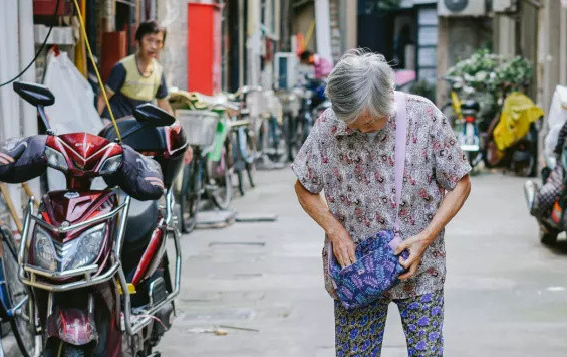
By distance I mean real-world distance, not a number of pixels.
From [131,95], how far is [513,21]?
54.4ft

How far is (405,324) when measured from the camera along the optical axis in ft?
17.9

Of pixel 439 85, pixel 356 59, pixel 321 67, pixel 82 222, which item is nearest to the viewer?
pixel 356 59

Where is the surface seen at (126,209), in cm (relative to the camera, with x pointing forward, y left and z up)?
(691, 77, -15)

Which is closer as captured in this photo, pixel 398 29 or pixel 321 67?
pixel 321 67

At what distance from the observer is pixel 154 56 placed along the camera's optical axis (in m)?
12.1

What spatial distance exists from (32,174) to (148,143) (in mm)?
1523

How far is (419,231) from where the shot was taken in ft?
17.7

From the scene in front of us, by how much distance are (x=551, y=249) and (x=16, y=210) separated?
621 cm

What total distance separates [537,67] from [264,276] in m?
11.5

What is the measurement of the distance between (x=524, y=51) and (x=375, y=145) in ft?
65.6

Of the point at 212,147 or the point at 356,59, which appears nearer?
the point at 356,59

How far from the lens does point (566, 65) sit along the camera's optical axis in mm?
18564

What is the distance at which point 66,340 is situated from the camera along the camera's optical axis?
647cm

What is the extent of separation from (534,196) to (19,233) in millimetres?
5803

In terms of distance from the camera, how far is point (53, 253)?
656 centimetres

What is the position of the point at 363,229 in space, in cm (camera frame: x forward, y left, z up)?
(545, -32, -20)

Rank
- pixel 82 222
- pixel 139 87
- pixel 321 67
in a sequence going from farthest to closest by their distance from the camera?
pixel 321 67 → pixel 139 87 → pixel 82 222

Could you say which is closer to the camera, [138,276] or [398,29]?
[138,276]

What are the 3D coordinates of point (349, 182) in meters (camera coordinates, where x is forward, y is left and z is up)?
(5.44, -0.26, -0.02)

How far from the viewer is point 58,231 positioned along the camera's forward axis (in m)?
6.60

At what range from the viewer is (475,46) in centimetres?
3232

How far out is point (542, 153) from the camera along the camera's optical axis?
18969mm
